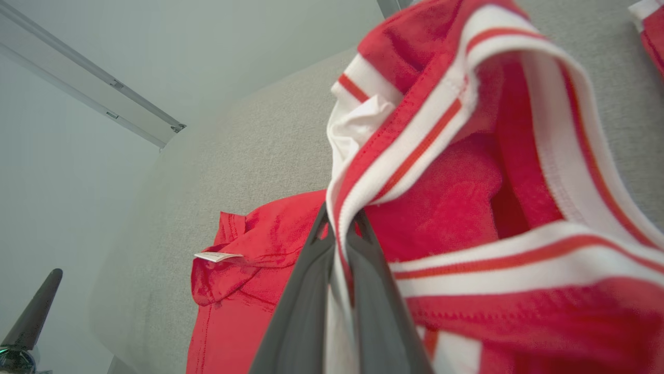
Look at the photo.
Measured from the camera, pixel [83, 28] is 77.0 cm away.
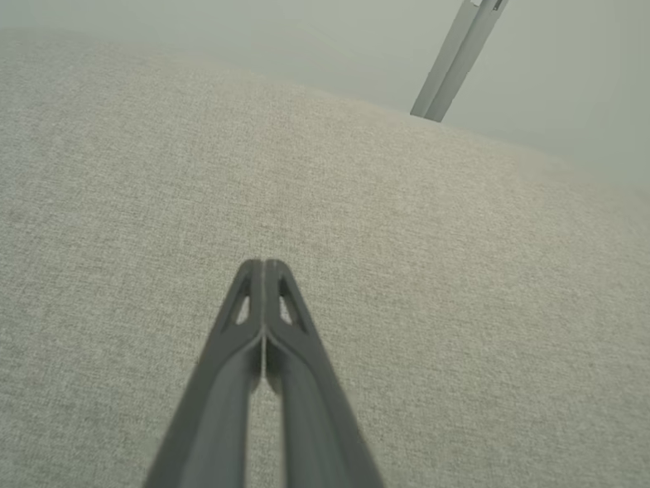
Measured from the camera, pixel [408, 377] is 20.3 cm away.
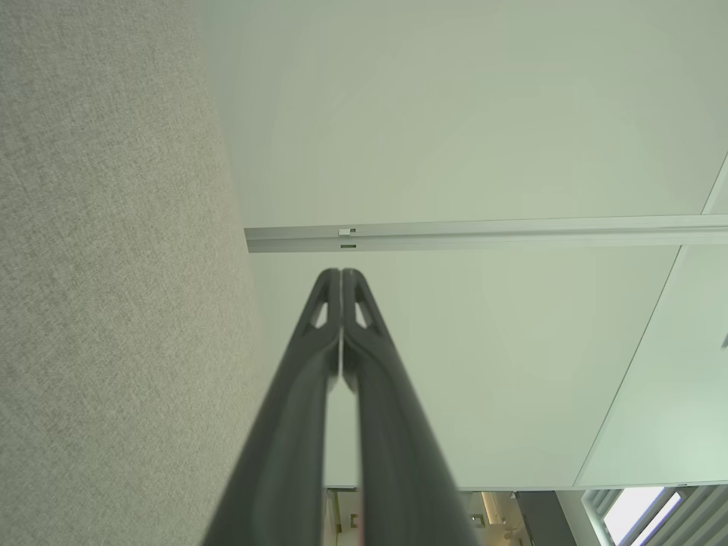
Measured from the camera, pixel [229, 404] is 37.1 cm away.
